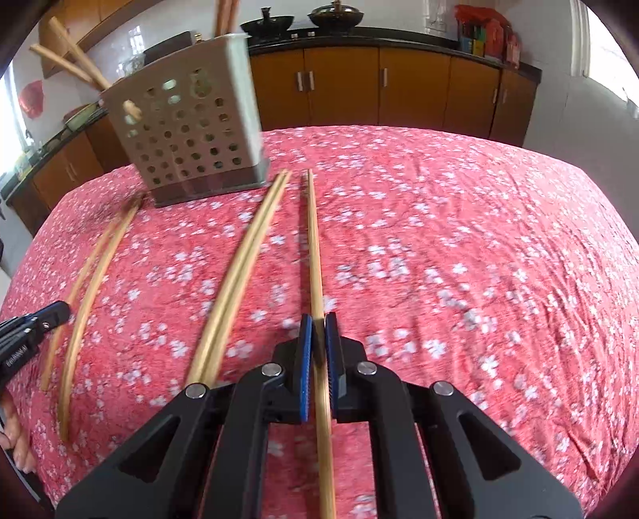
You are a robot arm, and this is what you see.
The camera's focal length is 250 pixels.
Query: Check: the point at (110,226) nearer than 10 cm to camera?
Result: no
